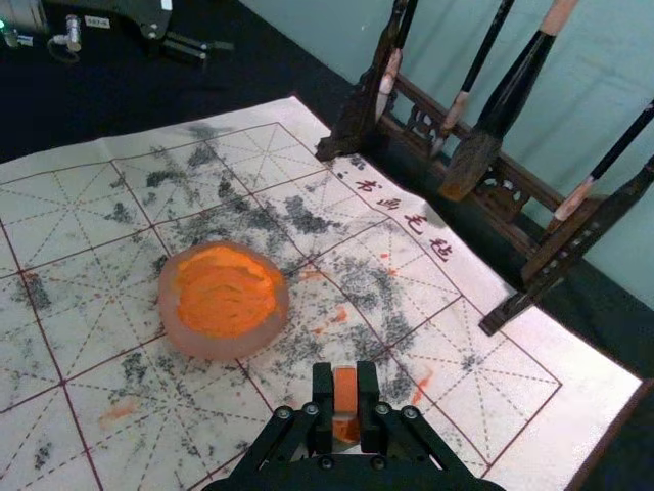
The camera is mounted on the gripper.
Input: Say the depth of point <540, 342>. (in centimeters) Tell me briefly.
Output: 33.3 cm or so.
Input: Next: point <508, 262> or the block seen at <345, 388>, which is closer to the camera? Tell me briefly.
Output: Should be the block seen at <345, 388>.
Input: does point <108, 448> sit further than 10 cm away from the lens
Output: yes
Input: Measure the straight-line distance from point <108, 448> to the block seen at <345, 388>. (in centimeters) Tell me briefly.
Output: About 16.4 cm.
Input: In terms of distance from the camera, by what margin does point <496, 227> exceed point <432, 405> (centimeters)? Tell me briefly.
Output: Point <496, 227> sits 6.7 cm further back.
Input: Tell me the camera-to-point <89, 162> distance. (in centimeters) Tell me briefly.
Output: It's roughly 38.3 cm from the lens.
